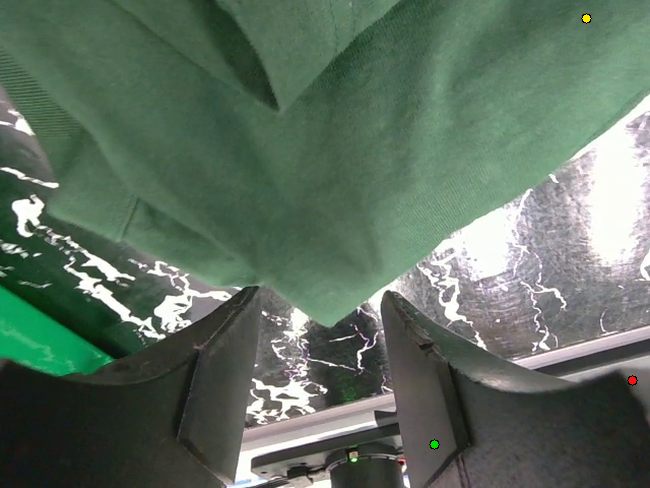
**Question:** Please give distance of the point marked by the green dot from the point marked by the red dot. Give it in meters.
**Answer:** 0.056 m

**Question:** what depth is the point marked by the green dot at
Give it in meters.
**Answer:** 0.082 m

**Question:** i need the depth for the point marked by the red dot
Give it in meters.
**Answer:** 0.034 m

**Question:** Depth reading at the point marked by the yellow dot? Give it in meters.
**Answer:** 0.098 m

